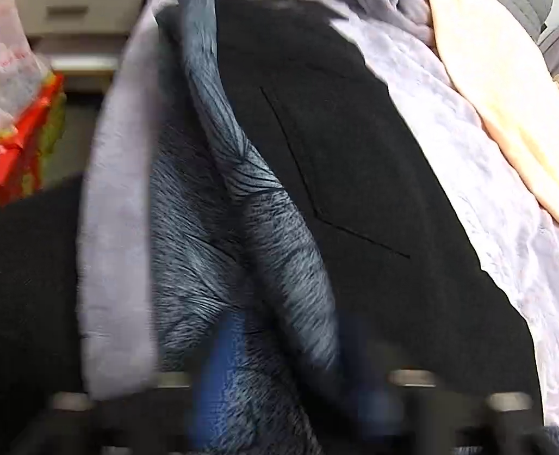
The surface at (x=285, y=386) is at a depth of 0.097 meters.
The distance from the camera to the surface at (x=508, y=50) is 0.400 meters.
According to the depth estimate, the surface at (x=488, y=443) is 0.051 meters from the camera.
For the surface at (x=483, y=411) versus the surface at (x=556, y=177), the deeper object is the surface at (x=556, y=177).
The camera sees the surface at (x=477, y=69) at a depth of 0.391 meters.
